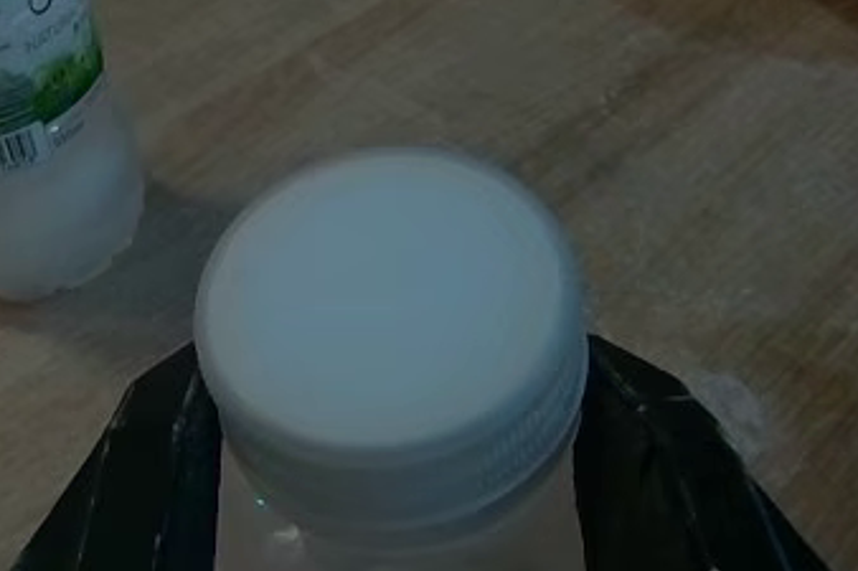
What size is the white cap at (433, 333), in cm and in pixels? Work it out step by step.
Real size ≈ 3.5 cm
Edge pixels: (204, 372), (582, 309)
Size in the image = √((582 − 204)² + (372 − 309)²) = 383 px
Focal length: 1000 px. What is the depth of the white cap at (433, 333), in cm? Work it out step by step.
Distance from the camera = focal length × real size ÷ size in the image = 1000 × 3.5 ÷ 383 = 9.1 cm
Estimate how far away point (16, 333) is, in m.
0.269
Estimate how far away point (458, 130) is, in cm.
31.7
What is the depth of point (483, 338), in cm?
8.8
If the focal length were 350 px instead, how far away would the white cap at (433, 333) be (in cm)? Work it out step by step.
Distance from the camera = focal length × real size ÷ size in the image = 350 × 3.5 ÷ 383 = 3.2 cm
